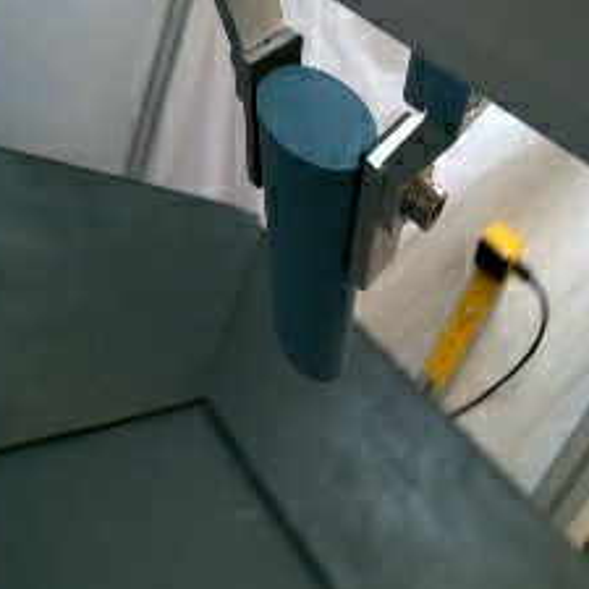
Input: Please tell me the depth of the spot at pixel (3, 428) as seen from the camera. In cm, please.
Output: 35.5 cm
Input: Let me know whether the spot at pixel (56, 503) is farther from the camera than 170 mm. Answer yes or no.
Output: yes
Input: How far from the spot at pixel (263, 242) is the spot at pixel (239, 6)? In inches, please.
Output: 21.0 in
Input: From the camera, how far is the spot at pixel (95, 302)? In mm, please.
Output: 431 mm
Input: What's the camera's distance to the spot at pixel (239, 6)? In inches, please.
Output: 4.7 in
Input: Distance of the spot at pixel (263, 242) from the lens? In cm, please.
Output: 65.1 cm
